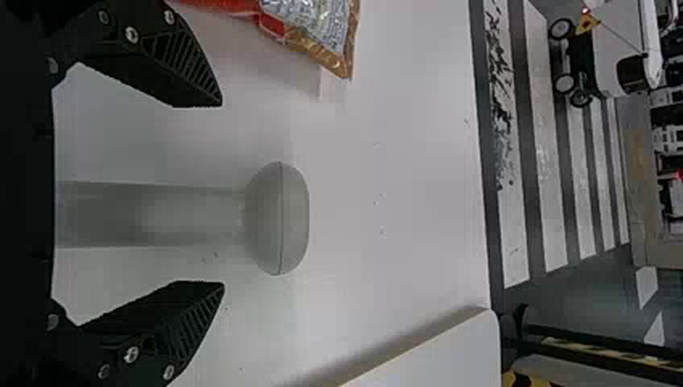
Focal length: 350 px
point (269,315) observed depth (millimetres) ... 255
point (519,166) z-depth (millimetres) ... 2491
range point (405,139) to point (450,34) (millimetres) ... 196
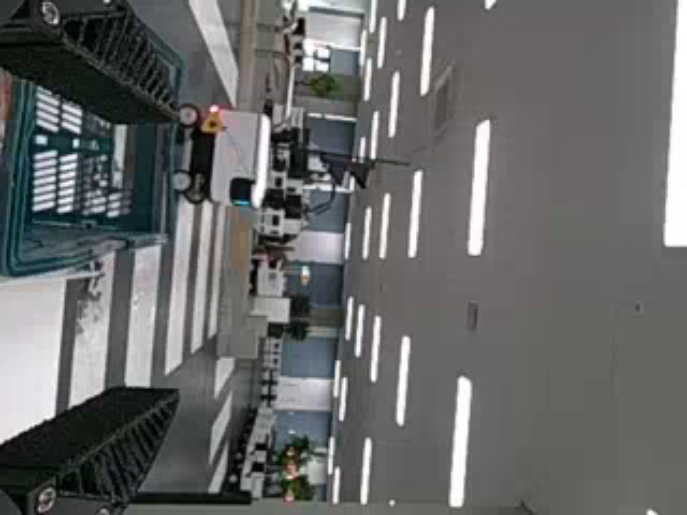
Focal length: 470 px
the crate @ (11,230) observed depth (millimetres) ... 233
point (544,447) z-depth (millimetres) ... 2930
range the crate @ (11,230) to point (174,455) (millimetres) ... 4893
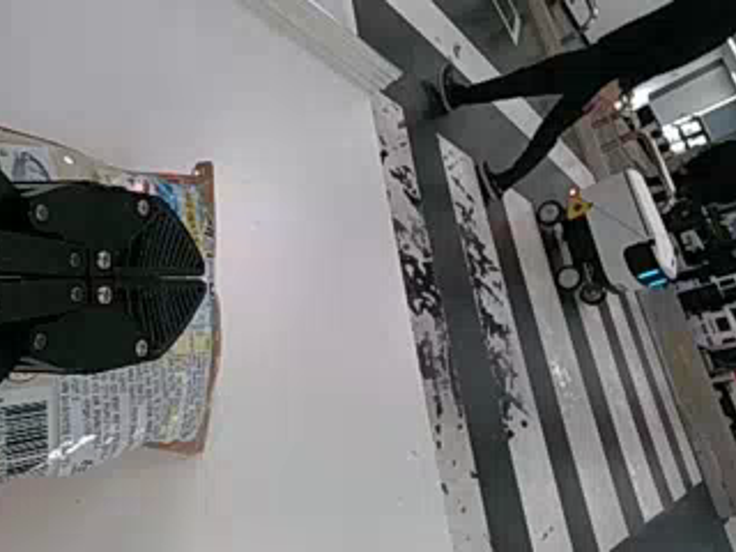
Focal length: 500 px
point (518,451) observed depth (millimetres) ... 2231
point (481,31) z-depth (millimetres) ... 4446
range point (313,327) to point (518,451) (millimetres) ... 2091
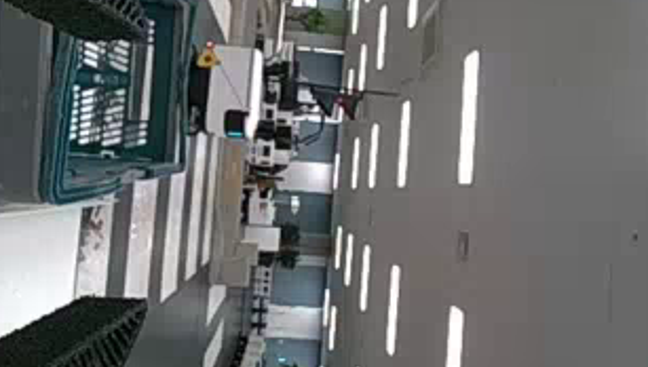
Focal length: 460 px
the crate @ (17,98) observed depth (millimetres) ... 233
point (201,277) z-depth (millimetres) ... 5870
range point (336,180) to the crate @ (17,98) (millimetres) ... 12395
